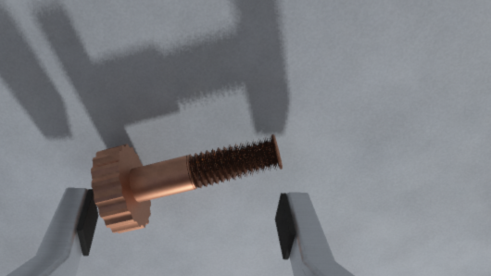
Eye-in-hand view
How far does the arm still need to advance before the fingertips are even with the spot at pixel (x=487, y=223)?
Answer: Something like 1.6 cm.
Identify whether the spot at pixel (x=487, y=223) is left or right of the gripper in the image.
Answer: It's right for the spot at pixel (x=487, y=223).
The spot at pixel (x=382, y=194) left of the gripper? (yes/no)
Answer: No
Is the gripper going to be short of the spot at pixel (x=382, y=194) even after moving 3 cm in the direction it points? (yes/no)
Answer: No
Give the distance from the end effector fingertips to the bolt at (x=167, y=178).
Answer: The gap is 1.8 cm.
